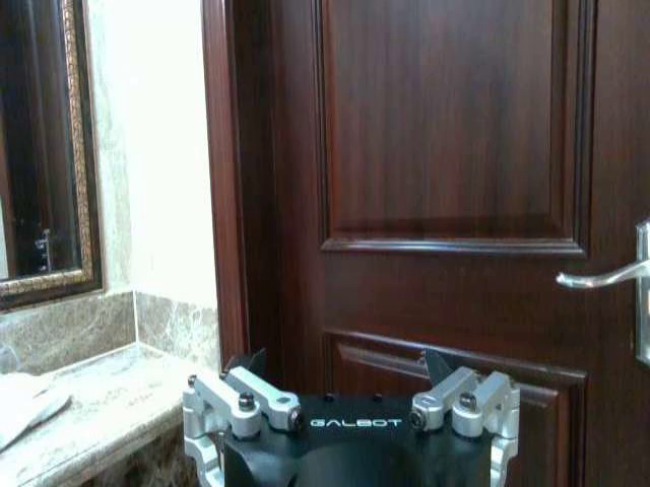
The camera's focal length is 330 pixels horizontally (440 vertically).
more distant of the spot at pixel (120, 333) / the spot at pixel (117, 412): The spot at pixel (120, 333)
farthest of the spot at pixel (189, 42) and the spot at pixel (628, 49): The spot at pixel (189, 42)
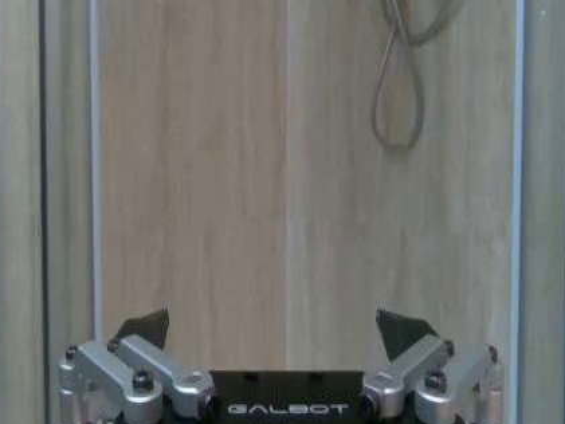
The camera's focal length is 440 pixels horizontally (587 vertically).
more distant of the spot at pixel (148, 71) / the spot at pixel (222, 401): The spot at pixel (148, 71)
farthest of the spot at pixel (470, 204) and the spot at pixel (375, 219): The spot at pixel (375, 219)
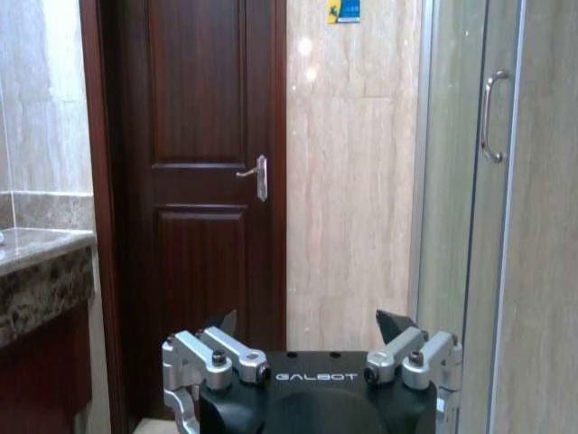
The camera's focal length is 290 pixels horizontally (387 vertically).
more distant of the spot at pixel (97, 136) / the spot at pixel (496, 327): The spot at pixel (97, 136)
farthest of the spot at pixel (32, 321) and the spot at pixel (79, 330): The spot at pixel (79, 330)
